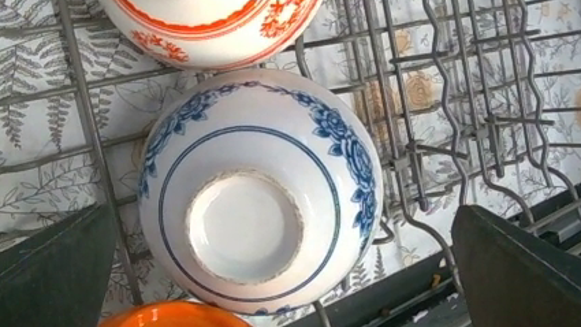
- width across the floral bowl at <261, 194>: 4.2 in
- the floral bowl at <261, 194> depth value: 9.0 in
